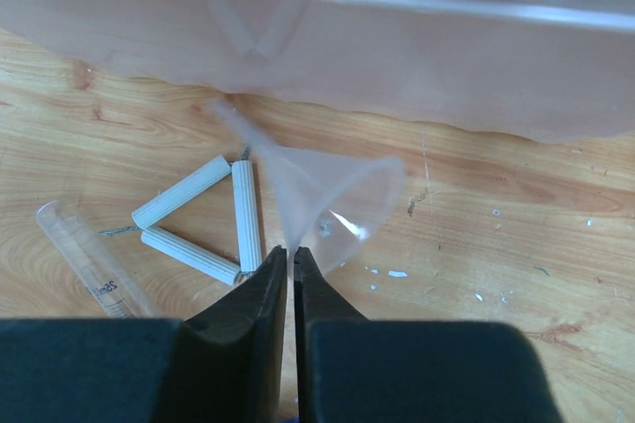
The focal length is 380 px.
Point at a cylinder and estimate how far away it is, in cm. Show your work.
Location: (194, 184)
Edge pixels: (136, 222), (226, 163)
Span in pixels = sqrt((226 - 136)^2 + (222 - 163)^2) = 108 px
Physical span ≈ 5.5 cm
Depth = focal length * physical span / span in pixels = 380 * 5.5 / 108 = 19.4 cm
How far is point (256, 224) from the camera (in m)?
0.188
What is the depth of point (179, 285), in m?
0.199
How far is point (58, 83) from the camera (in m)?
0.220
